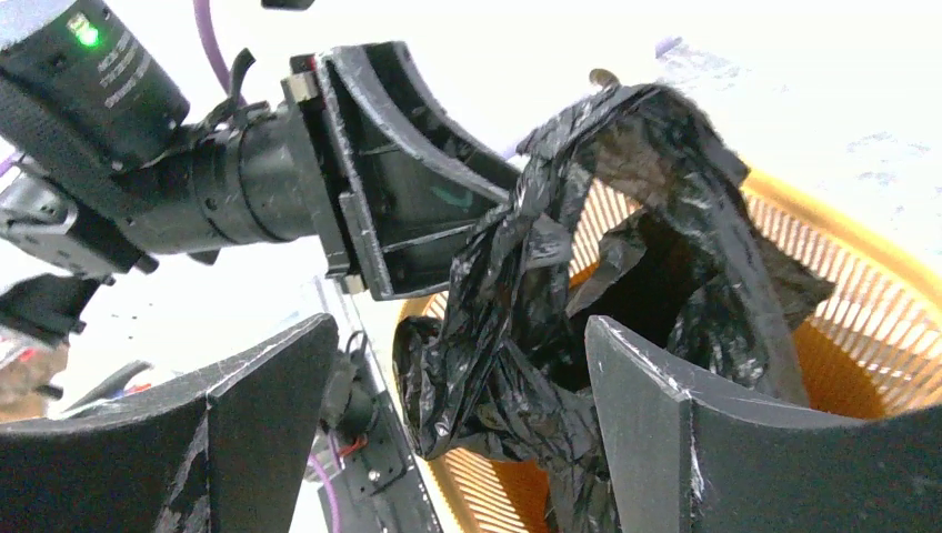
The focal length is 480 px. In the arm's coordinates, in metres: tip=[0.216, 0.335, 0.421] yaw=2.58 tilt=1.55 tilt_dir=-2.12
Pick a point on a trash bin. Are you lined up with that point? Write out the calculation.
Trash bin: pixel (868, 343)
Spot straight below the gripper: (537, 414)
Offset right in the image ≈ 0.163 m
Offset up in the image ≈ 0.051 m
Image right, in the arm's axes = (cos(yaw), sin(yaw)) = (cos(2.58), sin(2.58)) = (-0.846, 0.533)
Image up, in the arm's axes = (-sin(yaw), cos(yaw)) = (-0.533, -0.846)
Move = offset right × image right + offset up × image up = 0.163 × (-0.846, 0.533) + 0.051 × (-0.533, -0.846) = (-0.165, 0.044) m
New position = tip + move = (0.216, 0.335) + (-0.165, 0.044) = (0.051, 0.379) m
Distance to move = √((-0.165)² + 0.044²) = 0.171 m
Lined up (within 0.02 m)? 0.171 ≥ 0.02, so no
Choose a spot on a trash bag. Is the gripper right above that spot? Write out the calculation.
Trash bag: pixel (492, 372)
Spot straight below the gripper: (537, 414)
Offset right in the image ≈ -0.012 m
Offset up in the image ≈ 0.012 m
Image right, in the arm's axes = (cos(yaw), sin(yaw)) = (cos(2.58), sin(2.58)) = (-0.846, 0.533)
Image up, in the arm's axes = (-sin(yaw), cos(yaw)) = (-0.533, -0.846)
Move = offset right × image right + offset up × image up = -0.012 × (-0.846, 0.533) + 0.012 × (-0.533, -0.846) = (0.004, -0.017) m
New position = tip + move = (0.216, 0.335) + (0.004, -0.017) = (0.220, 0.318) m
Distance to move = √(0.004² + (-0.017)²) = 0.017 m
Lined up (within 0.02 m)? 0.017 < 0.02, so yes
